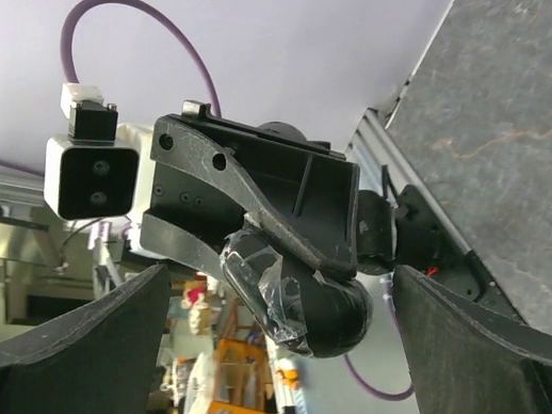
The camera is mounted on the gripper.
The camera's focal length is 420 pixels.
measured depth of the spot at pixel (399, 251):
19 inches
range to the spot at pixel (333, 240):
6 inches
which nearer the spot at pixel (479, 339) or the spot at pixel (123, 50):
the spot at pixel (479, 339)
